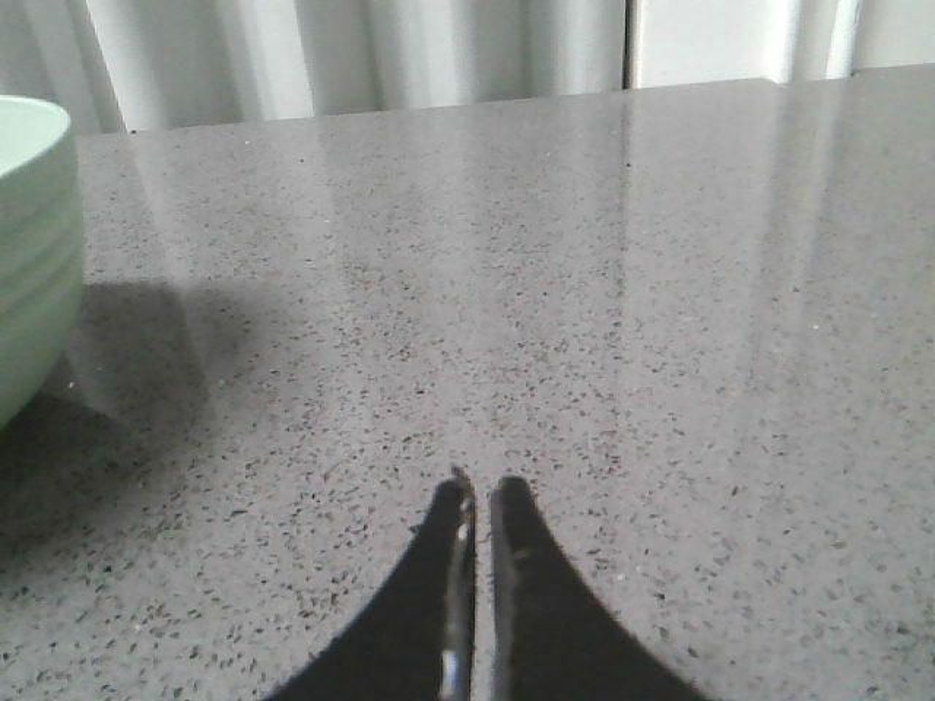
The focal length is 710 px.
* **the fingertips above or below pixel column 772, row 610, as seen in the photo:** above
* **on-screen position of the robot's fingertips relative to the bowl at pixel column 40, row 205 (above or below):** below
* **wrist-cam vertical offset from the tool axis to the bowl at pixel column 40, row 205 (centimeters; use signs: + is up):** 4
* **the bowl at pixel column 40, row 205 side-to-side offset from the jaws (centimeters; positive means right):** -12
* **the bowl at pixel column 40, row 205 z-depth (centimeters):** 19
